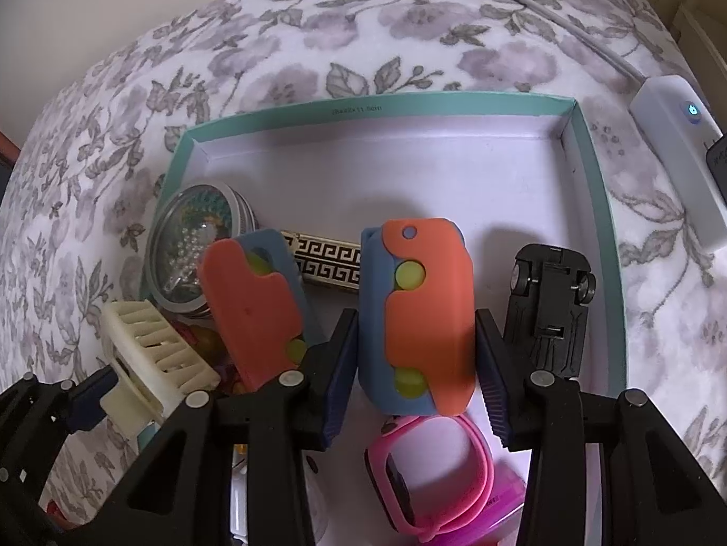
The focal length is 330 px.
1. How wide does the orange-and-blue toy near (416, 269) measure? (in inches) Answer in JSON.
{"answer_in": 1.6}
